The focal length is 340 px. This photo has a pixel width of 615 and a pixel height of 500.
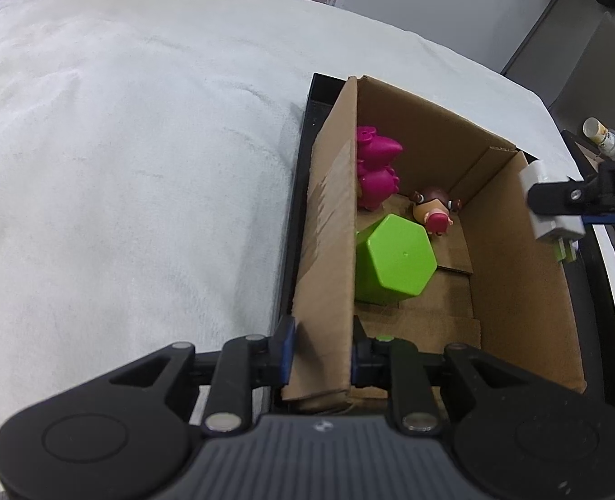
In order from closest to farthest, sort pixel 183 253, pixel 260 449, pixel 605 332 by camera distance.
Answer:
pixel 260 449 → pixel 183 253 → pixel 605 332

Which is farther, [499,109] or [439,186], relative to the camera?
[499,109]

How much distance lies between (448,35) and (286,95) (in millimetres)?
1495

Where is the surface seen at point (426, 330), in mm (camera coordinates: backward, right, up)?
(-227, 85, -58)

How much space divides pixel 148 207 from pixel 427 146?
0.714 ft

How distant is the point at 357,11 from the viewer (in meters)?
1.309

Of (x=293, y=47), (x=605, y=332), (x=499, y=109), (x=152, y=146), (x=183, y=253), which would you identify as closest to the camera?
(x=183, y=253)

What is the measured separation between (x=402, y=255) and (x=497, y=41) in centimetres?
173.8

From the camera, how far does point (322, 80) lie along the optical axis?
31.8cm

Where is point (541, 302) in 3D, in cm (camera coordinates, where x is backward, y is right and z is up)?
(-18.6, 15.7, -3.6)

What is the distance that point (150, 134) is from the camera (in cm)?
26.4

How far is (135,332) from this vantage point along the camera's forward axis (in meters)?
0.185

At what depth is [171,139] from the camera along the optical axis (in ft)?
0.876

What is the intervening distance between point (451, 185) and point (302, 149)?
0.133m

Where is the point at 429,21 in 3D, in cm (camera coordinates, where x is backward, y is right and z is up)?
(-126.7, 57.8, 110.0)

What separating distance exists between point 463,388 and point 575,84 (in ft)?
3.111

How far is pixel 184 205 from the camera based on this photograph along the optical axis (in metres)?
0.238

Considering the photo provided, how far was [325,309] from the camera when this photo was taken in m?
0.136

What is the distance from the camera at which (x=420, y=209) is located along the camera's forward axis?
26.6 centimetres

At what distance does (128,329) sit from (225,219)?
10.5 centimetres

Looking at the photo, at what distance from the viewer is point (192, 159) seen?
10.28 inches

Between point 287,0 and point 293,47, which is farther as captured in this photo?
point 287,0
